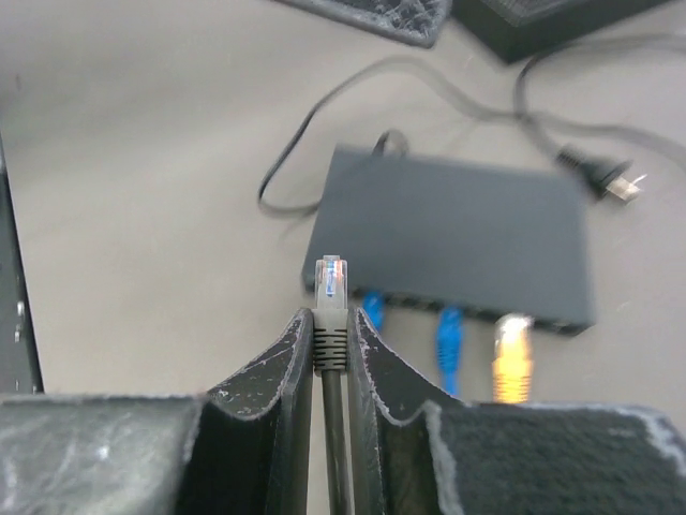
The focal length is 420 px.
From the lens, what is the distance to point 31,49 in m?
0.38

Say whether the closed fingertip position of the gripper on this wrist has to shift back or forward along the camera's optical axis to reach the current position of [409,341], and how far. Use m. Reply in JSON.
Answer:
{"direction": "forward", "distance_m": 0.090}

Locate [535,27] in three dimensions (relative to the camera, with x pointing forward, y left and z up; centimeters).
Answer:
(33.4, -15.5, 18.8)

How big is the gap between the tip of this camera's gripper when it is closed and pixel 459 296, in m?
0.10

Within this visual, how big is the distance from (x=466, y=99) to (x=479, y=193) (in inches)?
4.75

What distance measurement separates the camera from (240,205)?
11.35 inches

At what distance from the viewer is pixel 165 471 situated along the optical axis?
0.03 meters

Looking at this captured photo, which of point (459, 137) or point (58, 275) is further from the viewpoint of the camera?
point (459, 137)

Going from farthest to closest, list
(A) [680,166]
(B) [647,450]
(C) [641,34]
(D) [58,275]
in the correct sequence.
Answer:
(C) [641,34], (A) [680,166], (D) [58,275], (B) [647,450]

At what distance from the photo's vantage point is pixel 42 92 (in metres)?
0.35

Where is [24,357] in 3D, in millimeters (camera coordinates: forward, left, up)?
(237, 182, -55)

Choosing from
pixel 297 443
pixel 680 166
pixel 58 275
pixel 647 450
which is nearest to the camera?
pixel 647 450

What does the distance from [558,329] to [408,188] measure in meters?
0.12

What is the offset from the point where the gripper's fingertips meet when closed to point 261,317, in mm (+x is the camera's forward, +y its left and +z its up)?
(99, 45, -13)

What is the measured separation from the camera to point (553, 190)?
0.848ft

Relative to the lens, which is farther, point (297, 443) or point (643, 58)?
point (643, 58)

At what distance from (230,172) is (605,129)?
28.6 cm

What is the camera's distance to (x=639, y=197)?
28.7 centimetres

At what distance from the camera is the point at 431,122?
0.33m

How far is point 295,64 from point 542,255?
25.9 centimetres

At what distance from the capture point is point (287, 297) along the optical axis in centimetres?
25.4

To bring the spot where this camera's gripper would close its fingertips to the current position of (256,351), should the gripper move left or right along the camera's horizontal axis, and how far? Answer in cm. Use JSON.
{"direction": "left", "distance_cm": 4.5}

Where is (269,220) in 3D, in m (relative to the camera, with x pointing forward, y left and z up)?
(0.282, 0.049, 0.027)

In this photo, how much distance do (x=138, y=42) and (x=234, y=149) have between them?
171mm

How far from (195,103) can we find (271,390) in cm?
31.9

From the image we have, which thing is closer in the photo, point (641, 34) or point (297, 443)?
point (297, 443)

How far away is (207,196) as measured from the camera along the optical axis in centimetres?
29.2
